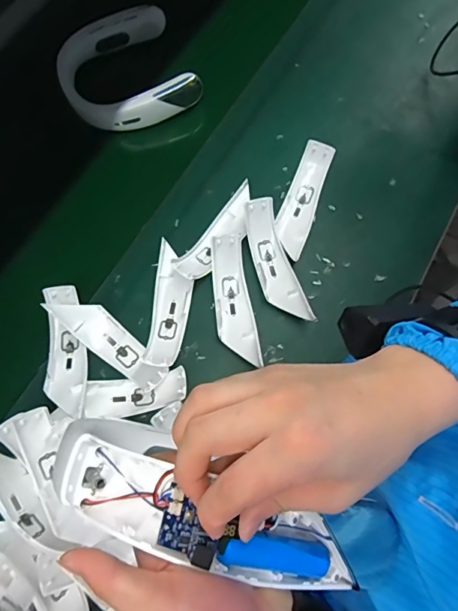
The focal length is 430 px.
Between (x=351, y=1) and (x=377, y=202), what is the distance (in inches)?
17.03

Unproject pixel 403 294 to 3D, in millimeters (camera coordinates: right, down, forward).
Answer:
(254, -16, 625)

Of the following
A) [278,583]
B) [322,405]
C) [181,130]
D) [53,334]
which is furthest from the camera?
[181,130]

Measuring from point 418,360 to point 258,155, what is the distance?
52.7cm

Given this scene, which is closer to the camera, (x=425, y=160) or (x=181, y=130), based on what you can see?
(x=425, y=160)

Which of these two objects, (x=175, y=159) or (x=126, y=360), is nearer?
(x=126, y=360)

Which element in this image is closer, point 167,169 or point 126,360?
point 126,360

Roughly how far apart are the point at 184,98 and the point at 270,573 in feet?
2.216

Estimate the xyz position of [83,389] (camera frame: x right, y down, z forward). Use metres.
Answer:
(-0.183, 0.106, 0.533)

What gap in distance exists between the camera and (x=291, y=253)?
61.4 cm

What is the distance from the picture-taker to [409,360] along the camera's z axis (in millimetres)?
237

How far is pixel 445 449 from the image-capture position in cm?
27.0

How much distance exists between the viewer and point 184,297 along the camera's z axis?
59.7cm

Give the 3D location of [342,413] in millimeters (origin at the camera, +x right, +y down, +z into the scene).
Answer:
(53, 51, 200)

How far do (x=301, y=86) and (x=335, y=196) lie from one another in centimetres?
22.4

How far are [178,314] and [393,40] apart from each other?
65.3cm

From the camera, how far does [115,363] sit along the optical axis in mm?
569

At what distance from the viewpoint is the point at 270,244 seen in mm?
628

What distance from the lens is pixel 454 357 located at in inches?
9.00

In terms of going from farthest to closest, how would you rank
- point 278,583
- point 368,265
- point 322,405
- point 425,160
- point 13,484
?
point 425,160
point 368,265
point 13,484
point 278,583
point 322,405

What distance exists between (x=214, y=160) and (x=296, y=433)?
0.572m

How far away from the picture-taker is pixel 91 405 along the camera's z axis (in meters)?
0.549

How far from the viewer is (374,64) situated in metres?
0.780
